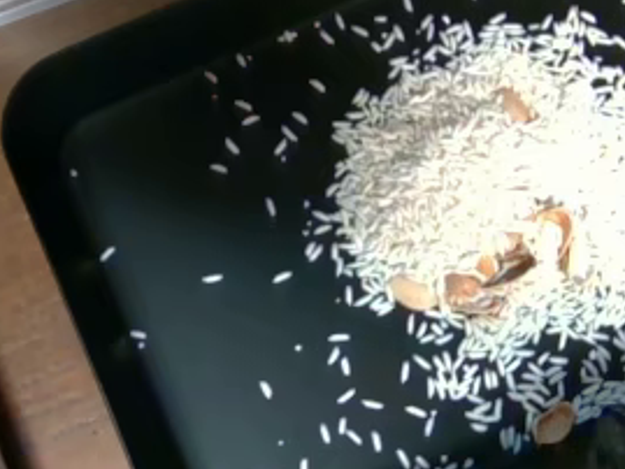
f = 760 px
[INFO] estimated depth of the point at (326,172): 26.9 centimetres
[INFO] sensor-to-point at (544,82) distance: 28.1 centimetres
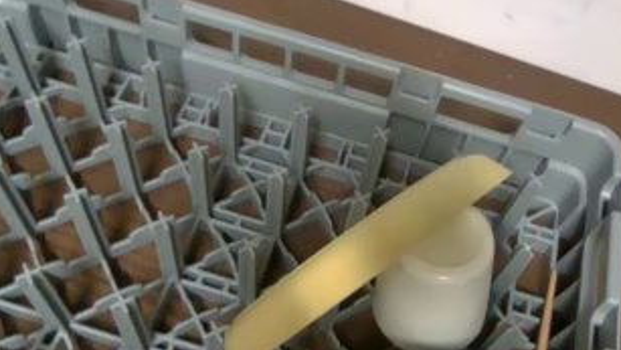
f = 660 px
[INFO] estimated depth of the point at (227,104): 50.3 centimetres
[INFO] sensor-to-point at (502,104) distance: 45.6 centimetres
